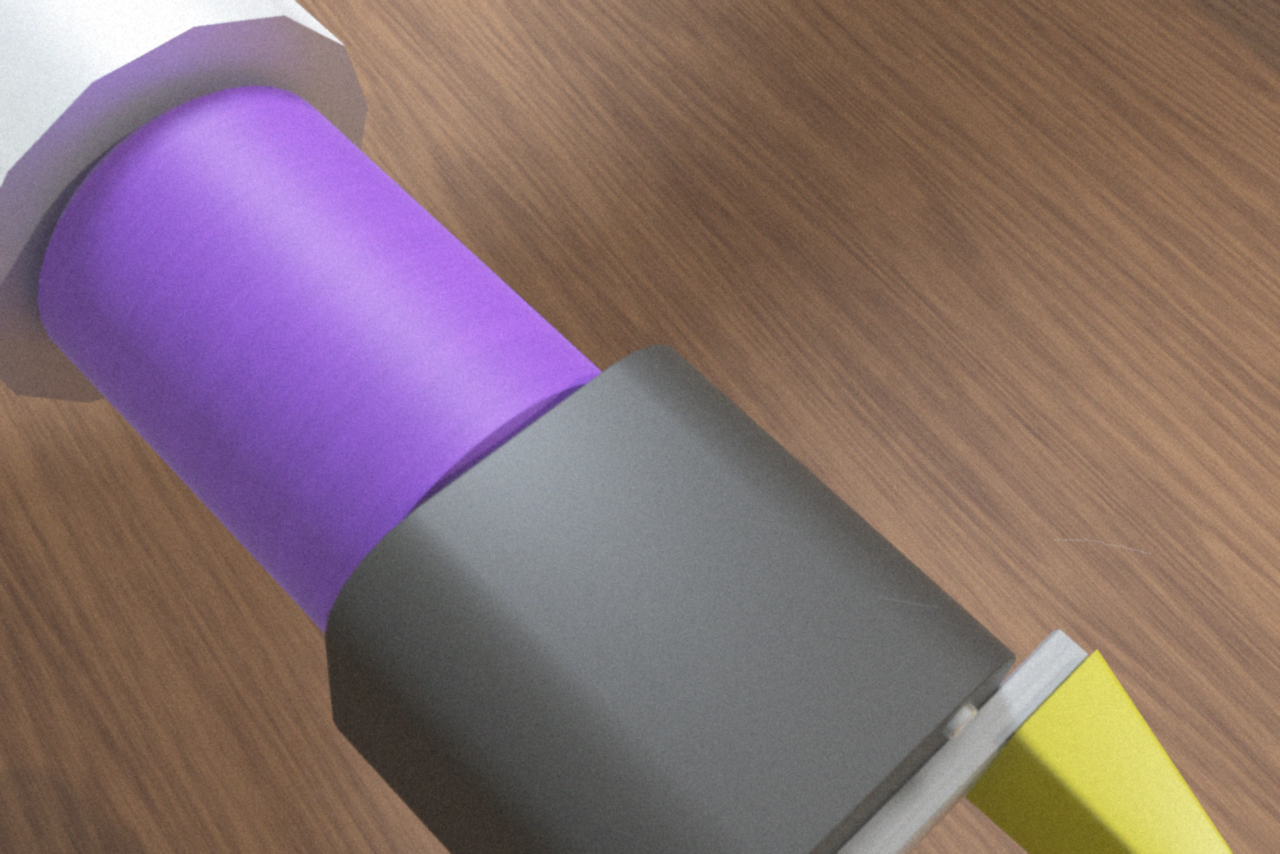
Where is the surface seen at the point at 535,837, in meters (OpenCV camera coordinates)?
(-0.012, 0.048, 0.195)

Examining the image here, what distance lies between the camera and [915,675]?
0.659 feet

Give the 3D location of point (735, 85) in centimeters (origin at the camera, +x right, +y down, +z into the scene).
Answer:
(2.6, -9.2, 44.5)

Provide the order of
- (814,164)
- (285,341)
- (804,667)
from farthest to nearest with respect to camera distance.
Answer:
(814,164) > (285,341) > (804,667)

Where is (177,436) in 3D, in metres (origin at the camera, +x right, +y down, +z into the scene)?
(-0.065, 0.001, 0.232)

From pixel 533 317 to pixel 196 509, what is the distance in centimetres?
15.9

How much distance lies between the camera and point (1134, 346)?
1.298 feet

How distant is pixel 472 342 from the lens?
223 millimetres

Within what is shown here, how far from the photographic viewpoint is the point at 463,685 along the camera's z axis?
0.198 m

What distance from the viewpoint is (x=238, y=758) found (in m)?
0.334

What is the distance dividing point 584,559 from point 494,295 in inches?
1.88

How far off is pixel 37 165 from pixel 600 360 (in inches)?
7.06

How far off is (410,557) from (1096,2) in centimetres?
33.5

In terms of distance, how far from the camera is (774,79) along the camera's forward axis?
447mm

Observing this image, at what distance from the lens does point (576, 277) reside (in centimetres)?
40.7

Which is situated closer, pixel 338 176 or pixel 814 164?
pixel 338 176

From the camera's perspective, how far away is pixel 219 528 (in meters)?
0.365

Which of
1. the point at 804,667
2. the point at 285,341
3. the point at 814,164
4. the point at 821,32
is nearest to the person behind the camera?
the point at 804,667

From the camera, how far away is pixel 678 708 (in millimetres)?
195

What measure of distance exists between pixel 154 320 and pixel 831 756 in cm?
11.0

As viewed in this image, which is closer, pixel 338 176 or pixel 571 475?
pixel 571 475

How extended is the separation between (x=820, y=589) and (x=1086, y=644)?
16.3 centimetres

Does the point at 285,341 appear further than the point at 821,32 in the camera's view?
No
